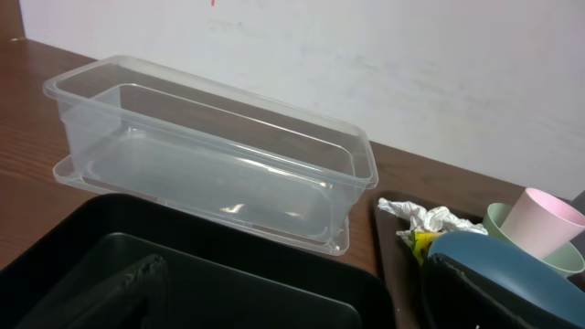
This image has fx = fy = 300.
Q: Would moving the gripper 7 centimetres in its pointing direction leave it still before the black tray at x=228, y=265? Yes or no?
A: yes
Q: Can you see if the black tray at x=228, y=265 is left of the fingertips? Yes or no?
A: yes
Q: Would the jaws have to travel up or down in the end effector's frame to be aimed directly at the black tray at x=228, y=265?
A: down
